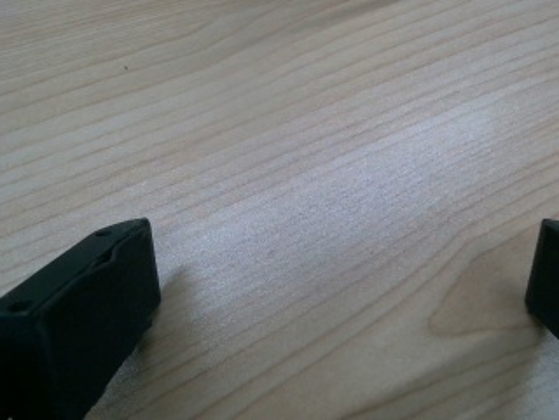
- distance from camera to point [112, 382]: 4 inches.
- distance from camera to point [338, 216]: 4 inches.
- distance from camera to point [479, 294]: 4 inches.
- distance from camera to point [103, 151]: 5 inches.
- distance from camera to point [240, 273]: 4 inches.
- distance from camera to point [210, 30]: 6 inches.
